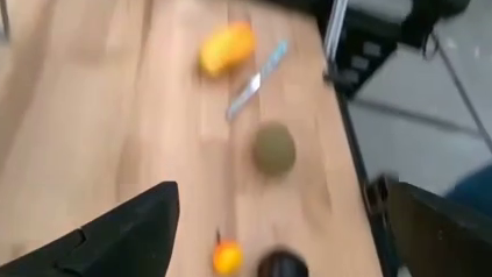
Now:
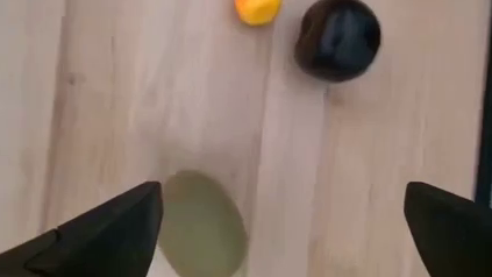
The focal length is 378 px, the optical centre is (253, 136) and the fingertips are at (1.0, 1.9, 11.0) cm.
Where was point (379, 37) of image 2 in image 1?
[307, 271]
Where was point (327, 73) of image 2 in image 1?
out of view
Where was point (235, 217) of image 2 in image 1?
out of view
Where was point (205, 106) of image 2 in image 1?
out of view
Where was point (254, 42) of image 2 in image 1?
out of view
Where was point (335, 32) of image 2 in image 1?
[280, 273]
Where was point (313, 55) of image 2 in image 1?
out of view
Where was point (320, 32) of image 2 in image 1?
[271, 275]
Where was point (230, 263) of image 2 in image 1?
out of view
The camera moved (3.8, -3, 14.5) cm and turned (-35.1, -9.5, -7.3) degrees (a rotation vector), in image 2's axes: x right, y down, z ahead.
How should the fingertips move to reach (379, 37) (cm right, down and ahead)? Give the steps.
In image 1: (307, 271)
Lens distortion: small
Without the rotation = (307, 271) rotated by (35.1, 9.5, 7.3) degrees = (370, 42)
Shift in x = 370 - 379 = -9 px, too small to triangulate
Estimated depth ~ 24.7 cm
Right of the camera = (x - centre x) * depth / focal length = (379 - 253) * 24.7 / 378 = 8.2 cm
Down from the camera = (y - centre y) * depth / focal length = (37 - 136) * 24.7 / 378 = -6.5 cm
Offset = (right, down, depth) - fingertips = (8.2, -6.5, 24.7) - (1.0, 1.9, 11.0) = (7.2, -8.4, 13.7) cm
Is that point where the fingertips would close? no
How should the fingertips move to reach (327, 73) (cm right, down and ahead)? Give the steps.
In image 1: out of view, so can't triangulate
Estimated depth ~ 25.1 cm
Right of the camera = (x - centre x) * depth / focal length = (327 - 253) * 25.1 / 378 = 4.9 cm
Down from the camera = (y - centre y) * depth / focal length = (73 - 136) * 25.1 / 378 = -4.2 cm
Offset = (right, down, depth) - fingertips = (4.9, -4.2, 25.1) - (1.0, 1.9, 11.0) = (3.9, -6.1, 14.1) cm
Is that point where the fingertips would close? no
